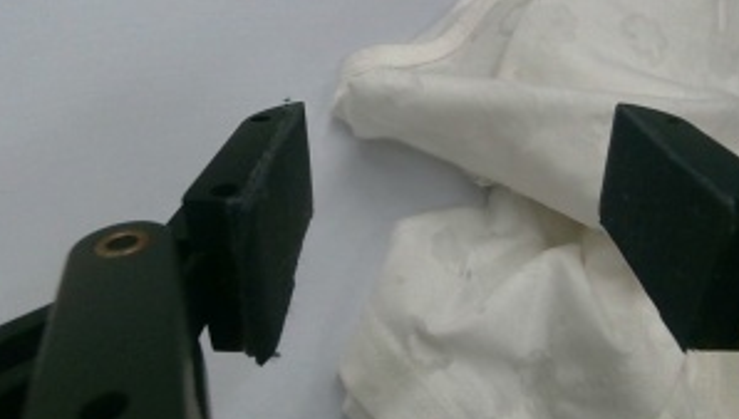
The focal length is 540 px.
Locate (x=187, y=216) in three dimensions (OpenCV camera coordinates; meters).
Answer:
(-0.026, 0.001, 0.081)

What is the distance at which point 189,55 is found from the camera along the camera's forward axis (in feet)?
0.744

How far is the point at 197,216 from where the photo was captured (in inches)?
3.17

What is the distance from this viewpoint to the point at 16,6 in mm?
231

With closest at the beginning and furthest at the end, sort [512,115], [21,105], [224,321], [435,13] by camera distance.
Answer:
[224,321], [512,115], [21,105], [435,13]

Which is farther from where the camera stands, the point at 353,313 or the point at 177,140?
the point at 177,140

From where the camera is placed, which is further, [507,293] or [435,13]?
[435,13]

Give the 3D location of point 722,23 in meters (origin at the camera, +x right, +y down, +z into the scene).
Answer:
(0.132, -0.069, 0.186)

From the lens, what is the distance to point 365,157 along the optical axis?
0.211m

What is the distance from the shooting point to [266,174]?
0.088 meters

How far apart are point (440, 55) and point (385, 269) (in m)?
0.098

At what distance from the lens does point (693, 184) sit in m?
0.080

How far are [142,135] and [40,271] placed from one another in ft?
0.189

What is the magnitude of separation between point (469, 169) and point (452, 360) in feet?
0.216

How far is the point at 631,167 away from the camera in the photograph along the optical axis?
3.94 inches

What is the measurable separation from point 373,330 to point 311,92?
102mm

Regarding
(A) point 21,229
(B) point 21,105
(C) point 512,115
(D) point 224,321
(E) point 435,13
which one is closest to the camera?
(D) point 224,321

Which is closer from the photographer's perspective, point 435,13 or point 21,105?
point 21,105

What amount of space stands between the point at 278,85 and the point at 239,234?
0.155m

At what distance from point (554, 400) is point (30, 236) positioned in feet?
0.589

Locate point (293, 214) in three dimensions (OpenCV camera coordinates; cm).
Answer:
(-1.4, 0.1, 10.4)

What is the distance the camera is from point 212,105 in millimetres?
217

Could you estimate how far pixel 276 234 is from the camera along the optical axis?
91 mm
